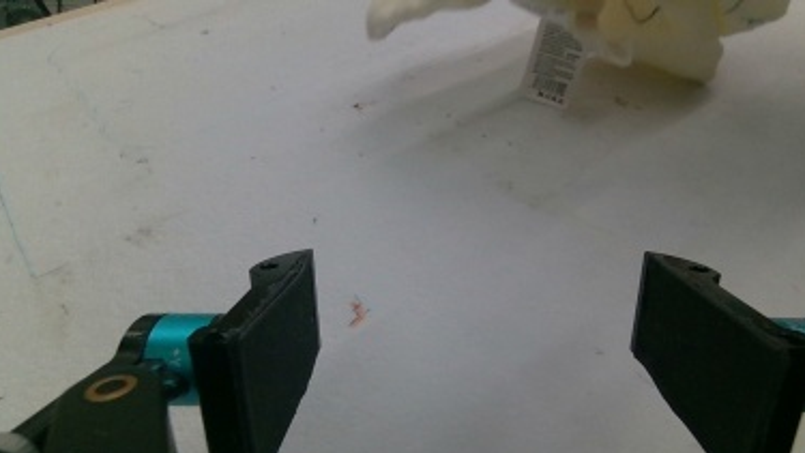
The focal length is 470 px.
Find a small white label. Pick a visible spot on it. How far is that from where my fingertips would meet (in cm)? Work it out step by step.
Where the fingertips would meet: at (474, 284), depth ≈ 11.2 cm
Small white label: at (557, 59), depth ≈ 25.6 cm
Ahead = object depth − fingertip depth = 25.6 − 11.2 = 14.4 cm
Right of the fingertips ≈ 6.0 cm
Down from the fingertips ≈ -11.6 cm
Total distance = √(ahead² + right² + down²) = √(14.4² + 6.0² + (-11.6)²) = 19.4 cm
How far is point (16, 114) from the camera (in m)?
0.268
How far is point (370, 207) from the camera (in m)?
0.209
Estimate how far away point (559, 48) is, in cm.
25.4
